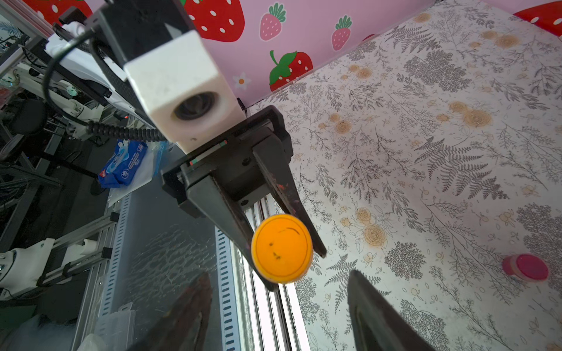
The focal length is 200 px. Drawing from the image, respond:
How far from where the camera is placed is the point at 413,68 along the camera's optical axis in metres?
0.517

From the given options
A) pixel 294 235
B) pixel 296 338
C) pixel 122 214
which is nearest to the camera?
pixel 294 235

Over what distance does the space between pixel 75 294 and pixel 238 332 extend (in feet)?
2.057

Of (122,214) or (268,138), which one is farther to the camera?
(122,214)

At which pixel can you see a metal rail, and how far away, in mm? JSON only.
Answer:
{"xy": [261, 304], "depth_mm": 402}

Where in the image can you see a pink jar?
(525, 267)

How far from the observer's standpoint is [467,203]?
0.352 meters

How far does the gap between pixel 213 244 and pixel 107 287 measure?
0.356m

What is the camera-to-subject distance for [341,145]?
0.496 metres

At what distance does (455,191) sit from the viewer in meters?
0.366

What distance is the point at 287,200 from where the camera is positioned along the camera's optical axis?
0.127m

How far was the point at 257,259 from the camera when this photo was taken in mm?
100

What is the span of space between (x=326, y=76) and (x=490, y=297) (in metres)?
0.586

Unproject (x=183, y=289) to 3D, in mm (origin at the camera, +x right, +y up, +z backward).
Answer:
(-227, -263, -474)

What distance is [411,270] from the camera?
0.339 meters

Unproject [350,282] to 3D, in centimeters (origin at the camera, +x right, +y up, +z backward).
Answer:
(3.4, -4.9, -9.2)

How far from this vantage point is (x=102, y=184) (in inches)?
28.35

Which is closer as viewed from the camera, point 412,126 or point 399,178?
point 399,178

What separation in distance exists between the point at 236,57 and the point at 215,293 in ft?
2.031
